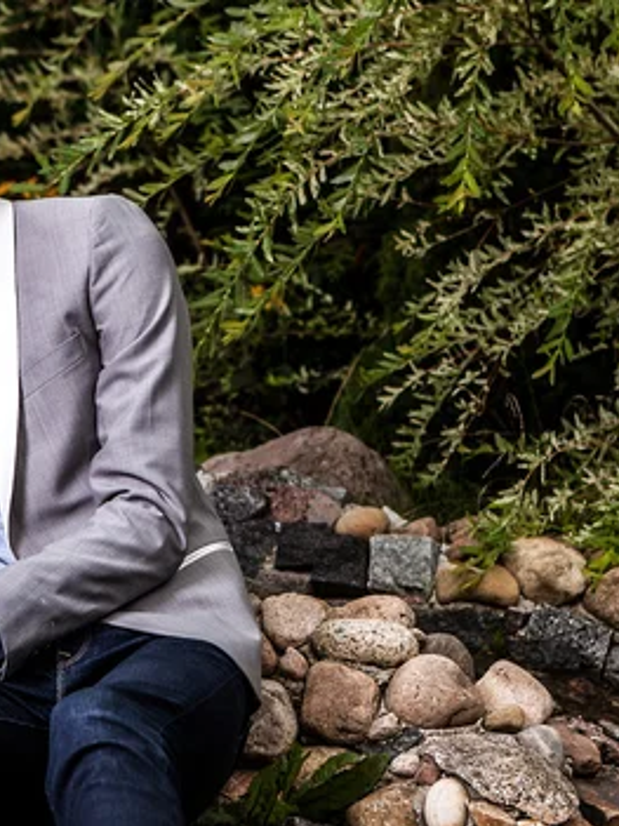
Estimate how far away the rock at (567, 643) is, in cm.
391.6
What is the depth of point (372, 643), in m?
3.410
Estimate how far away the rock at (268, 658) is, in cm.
342.0
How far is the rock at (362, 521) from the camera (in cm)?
424.2
